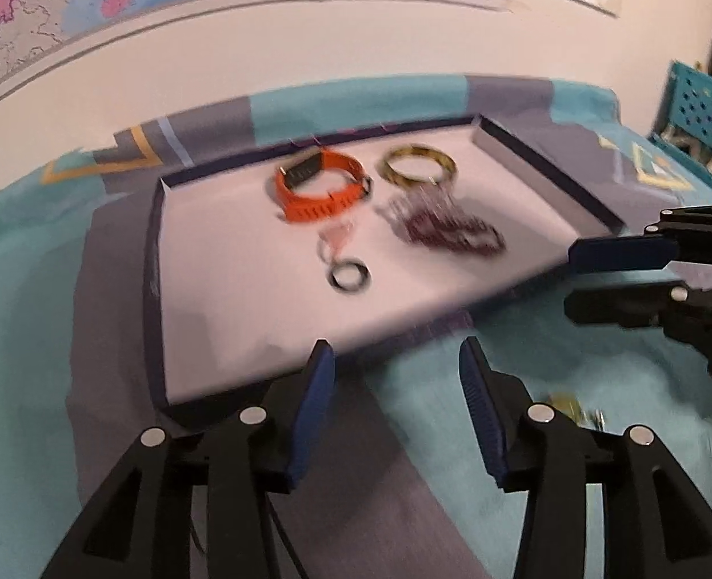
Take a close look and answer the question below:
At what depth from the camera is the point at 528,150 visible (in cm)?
26.0

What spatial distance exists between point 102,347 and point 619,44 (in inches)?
31.76

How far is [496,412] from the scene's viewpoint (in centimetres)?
7.9

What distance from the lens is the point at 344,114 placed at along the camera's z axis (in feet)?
1.096

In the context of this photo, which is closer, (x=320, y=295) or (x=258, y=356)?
(x=258, y=356)

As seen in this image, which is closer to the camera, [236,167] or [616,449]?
[616,449]

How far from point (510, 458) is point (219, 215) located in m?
0.238

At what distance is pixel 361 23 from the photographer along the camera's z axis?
284 mm

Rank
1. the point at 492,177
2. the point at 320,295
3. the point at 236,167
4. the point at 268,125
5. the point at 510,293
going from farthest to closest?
1. the point at 268,125
2. the point at 492,177
3. the point at 236,167
4. the point at 320,295
5. the point at 510,293

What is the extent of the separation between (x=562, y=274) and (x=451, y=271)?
0.070 m

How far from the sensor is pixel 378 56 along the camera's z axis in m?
0.317

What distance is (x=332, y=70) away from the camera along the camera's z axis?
12.35 inches

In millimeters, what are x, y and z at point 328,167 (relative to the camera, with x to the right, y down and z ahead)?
(-24, -97, 269)

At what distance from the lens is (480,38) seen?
33.1 cm

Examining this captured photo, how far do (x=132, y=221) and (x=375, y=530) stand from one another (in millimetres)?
268

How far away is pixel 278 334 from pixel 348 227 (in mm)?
89

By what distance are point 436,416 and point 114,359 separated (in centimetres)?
17.6

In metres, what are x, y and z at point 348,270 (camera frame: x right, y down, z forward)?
(-0.004, -0.011, 0.207)

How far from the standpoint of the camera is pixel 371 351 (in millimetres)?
150

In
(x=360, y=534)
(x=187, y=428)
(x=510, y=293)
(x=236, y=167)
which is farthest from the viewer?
(x=236, y=167)

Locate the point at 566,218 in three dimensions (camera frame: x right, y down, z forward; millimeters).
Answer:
(168, -55, 242)

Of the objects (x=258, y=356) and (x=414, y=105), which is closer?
(x=258, y=356)

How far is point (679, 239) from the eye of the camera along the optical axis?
0.393 ft
